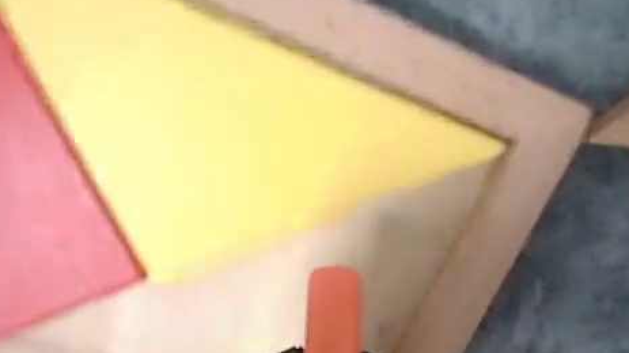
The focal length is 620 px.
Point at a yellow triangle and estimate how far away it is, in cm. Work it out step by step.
Position in the image: (223, 143)
Edge pixels: (141, 259), (245, 27)
Size in pixels = sqrt((245 - 141)^2 + (259 - 27)^2) = 254 px
Physical size ≈ 5.0 cm
Depth = focal length * physical size / size in pixels = 620 * 5.0 / 254 = 12.2 cm
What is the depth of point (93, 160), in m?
0.118
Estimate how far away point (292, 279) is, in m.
0.127
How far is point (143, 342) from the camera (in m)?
0.135
